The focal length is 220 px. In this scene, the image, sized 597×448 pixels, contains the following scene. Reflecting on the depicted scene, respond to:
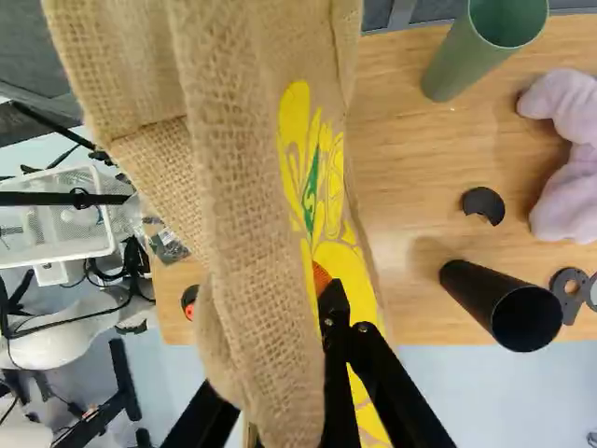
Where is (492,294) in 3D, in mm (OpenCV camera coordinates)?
(241, 78, 283)

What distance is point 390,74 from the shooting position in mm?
398

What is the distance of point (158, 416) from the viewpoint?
146.9 centimetres

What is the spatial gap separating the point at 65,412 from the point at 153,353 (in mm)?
1006

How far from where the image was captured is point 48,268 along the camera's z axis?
677 millimetres

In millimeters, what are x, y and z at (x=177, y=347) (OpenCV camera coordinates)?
(-778, 695, 1364)

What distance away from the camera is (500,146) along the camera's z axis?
0.390 metres

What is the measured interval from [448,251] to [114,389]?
219.5cm

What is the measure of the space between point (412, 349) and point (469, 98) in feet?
3.892

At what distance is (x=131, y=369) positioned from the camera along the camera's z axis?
56.66 inches

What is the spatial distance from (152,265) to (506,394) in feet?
5.635

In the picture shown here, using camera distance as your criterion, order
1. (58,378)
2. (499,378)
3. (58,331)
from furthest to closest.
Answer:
(58,378), (499,378), (58,331)

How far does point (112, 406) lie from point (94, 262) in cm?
142.2

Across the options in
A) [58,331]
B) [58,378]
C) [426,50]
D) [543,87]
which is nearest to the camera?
[543,87]

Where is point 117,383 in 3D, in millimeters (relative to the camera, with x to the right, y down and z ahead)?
(-1243, 987, 1455)

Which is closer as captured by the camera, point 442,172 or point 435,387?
point 442,172

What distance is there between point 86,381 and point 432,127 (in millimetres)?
2455

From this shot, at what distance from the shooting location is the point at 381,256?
0.444m

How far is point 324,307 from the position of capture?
5.48 inches

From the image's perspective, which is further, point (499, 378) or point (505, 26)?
point (499, 378)

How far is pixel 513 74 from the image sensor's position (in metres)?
0.371

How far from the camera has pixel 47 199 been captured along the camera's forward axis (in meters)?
0.367
